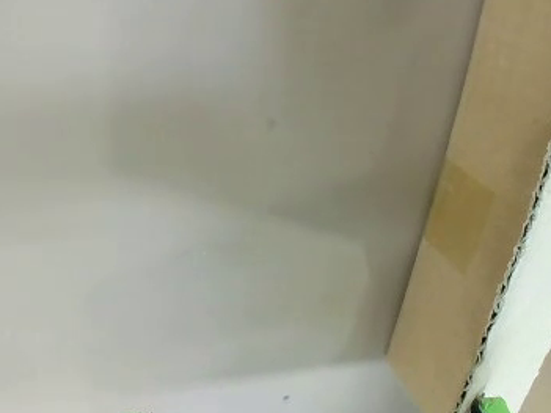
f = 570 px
> Say the depth of the spot at pixel (168, 107). No need to be exact. Write numbers in words.
Two hundred forty-two millimetres.
> Say the depth of the spot at pixel (302, 65). No need to be exact. Write numbers in words.
Two hundred fifty-three millimetres.
> Say the depth of the spot at pixel (322, 184). No need to be exact. Write numbers in words.
Two hundred eighty-five millimetres.
> Say the depth of the spot at pixel (218, 170). No need to be exact. Write numbers in words.
Two hundred sixty-four millimetres.
> Say the depth of the spot at pixel (179, 244). No need to be exact. Write numbers in words.
Two hundred seventy-four millimetres.
> Say the depth of the spot at pixel (74, 104). No need to be exact. Write numbers in words.
Two hundred twenty-four millimetres.
> how far is the spot at pixel (432, 274) from the spot at pixel (302, 65) in real life
No need to be exact. Write numbers in words.
One hundred twenty-six millimetres.
